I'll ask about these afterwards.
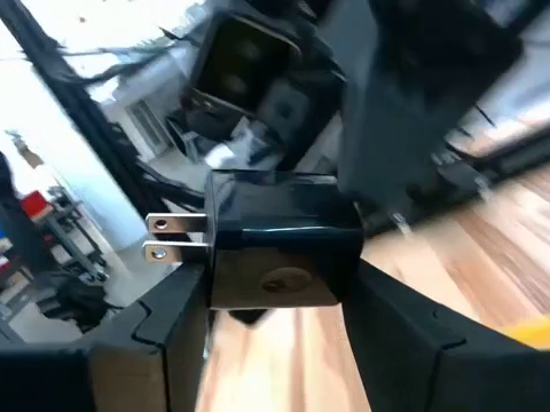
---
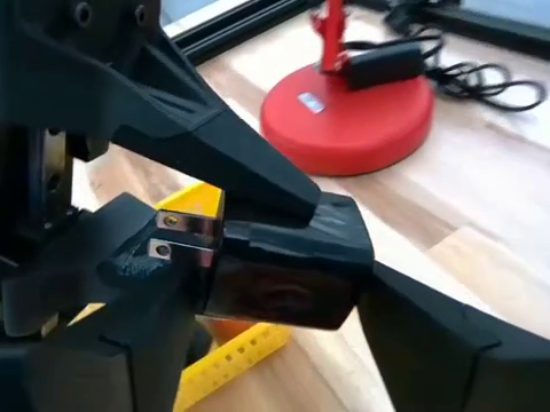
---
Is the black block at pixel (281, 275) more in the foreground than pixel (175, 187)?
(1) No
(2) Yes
2
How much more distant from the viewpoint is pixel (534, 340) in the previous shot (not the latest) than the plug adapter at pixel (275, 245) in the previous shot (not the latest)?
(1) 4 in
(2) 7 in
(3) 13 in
2
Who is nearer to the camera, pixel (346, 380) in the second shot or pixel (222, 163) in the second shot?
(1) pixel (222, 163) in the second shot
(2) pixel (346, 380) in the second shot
1
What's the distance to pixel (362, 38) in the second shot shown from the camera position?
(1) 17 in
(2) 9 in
1
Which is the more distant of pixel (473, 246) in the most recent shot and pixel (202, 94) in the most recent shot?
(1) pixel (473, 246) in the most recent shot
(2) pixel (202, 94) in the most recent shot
1
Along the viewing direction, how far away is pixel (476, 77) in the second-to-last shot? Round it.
4 in
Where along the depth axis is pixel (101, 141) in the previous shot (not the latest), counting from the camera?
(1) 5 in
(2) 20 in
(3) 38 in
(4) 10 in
2
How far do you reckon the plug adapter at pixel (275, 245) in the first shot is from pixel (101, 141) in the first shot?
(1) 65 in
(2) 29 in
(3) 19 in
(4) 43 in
3
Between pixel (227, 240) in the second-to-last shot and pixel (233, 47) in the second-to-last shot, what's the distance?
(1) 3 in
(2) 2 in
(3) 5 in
3
